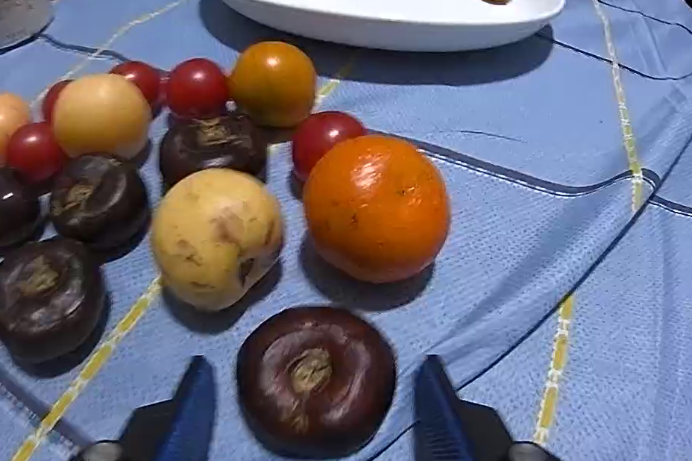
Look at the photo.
If the image were displayed upside down on a monitor, which of the dark purple fruit @ (47, 295) or the round maroon fruit @ (316, 372) would a viewer see further down the screen?
1) the dark purple fruit 2) the round maroon fruit
Answer:
1
If the photo were flipped horizontally, which side would the dark purple fruit @ (47, 295) be on, left or right?
1) right 2) left
Answer:
1
Turned a quarter turn counterclockwise, would the round maroon fruit @ (316, 372) sit above the dark purple fruit @ (47, 295) in the picture?
1) no 2) yes
Answer:
2
